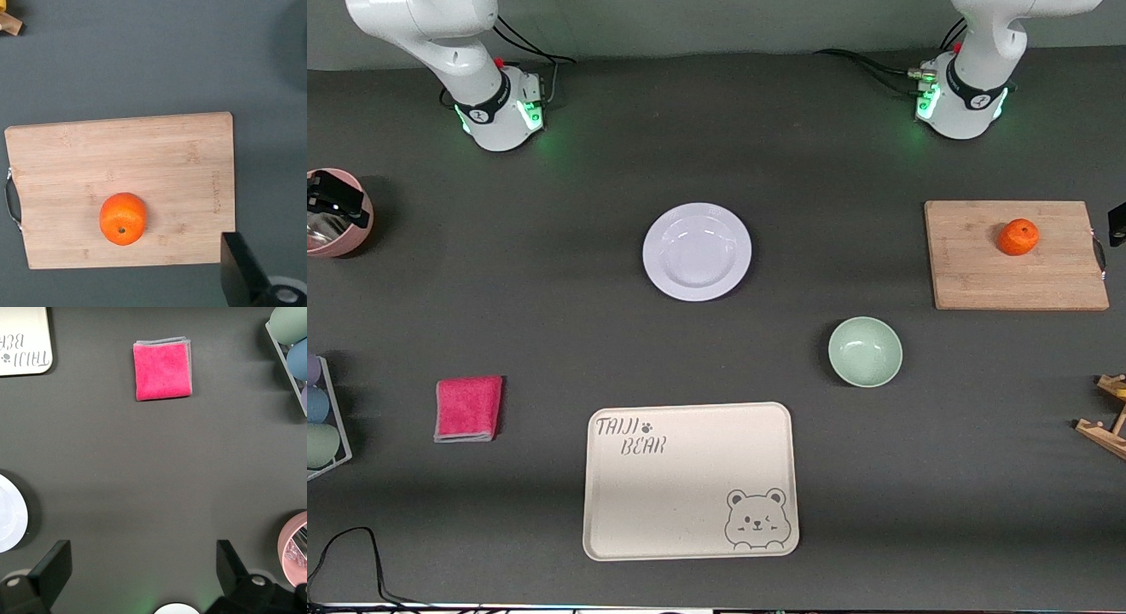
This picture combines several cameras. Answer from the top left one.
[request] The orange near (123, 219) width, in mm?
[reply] I'd estimate 67 millimetres.
